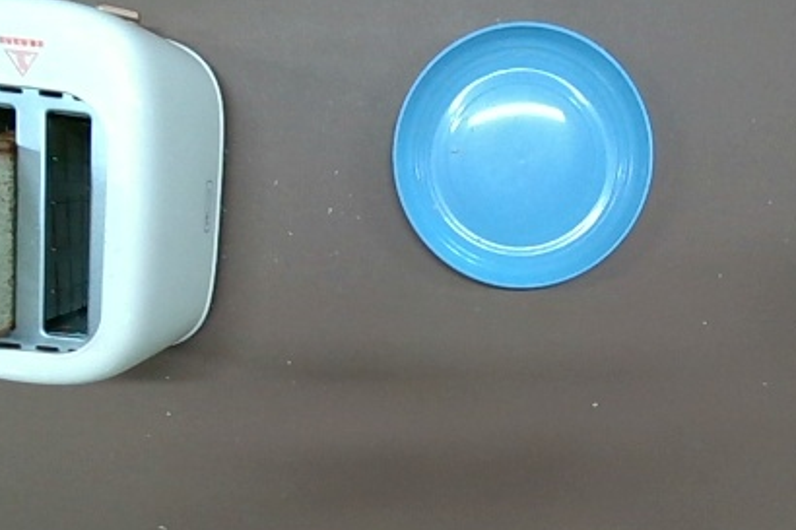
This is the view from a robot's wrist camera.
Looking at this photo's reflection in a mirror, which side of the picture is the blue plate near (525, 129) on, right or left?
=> left
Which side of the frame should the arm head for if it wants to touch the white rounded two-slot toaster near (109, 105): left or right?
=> left
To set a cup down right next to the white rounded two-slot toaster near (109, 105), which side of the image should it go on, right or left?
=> left
